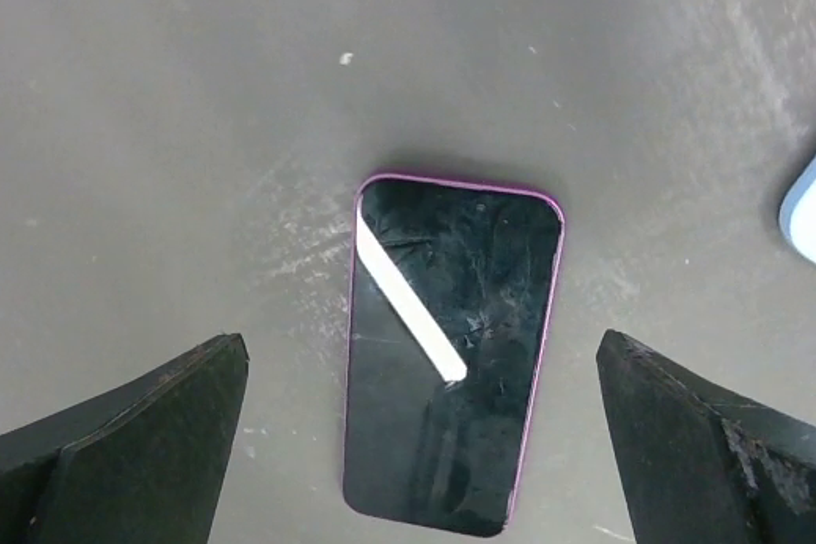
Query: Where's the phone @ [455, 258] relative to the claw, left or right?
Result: right
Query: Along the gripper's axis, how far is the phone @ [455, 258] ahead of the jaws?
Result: approx. 2.3 inches
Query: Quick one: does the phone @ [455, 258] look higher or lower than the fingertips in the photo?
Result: higher
